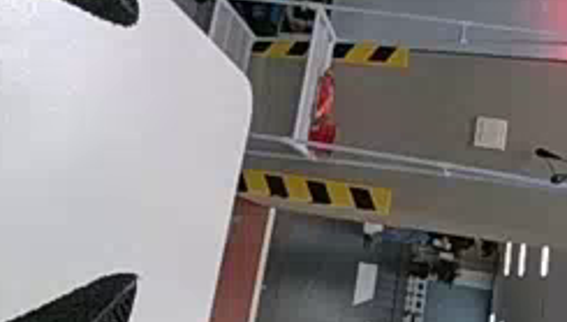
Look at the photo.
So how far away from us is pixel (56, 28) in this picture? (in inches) ~11.8 inches
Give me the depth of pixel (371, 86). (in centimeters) ~214.0 centimeters
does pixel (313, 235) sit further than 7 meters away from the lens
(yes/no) No
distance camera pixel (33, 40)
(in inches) ~11.3 inches
